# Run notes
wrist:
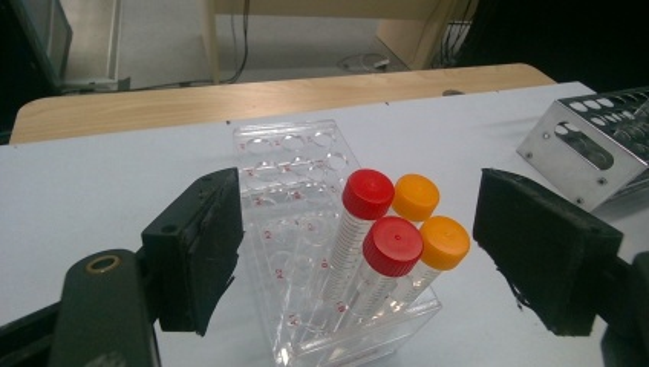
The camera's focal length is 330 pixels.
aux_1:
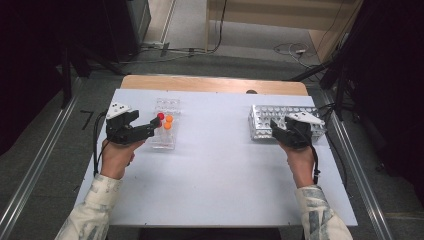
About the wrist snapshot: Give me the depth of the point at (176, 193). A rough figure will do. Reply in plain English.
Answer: Relative to the camera, the point at (176, 193) sits at a depth of 278mm.
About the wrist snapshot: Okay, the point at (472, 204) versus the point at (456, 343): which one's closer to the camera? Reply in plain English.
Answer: The nearer to the camera, of the point at (472, 204) and the point at (456, 343), is the point at (456, 343).
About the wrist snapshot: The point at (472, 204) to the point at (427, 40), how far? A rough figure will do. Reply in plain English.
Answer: The distance from the point at (472, 204) to the point at (427, 40) is 1710mm.
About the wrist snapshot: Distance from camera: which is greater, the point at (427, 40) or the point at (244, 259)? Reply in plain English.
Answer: Comparing how far the point at (427, 40) and the point at (244, 259) are from the camera, the farther is the point at (427, 40).
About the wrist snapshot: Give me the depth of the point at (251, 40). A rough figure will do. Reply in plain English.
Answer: From where the picture was taken, the point at (251, 40) is about 1966mm away.
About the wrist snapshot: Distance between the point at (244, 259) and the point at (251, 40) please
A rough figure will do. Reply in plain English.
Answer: A straight line from the point at (244, 259) to the point at (251, 40) would be 1978mm long.
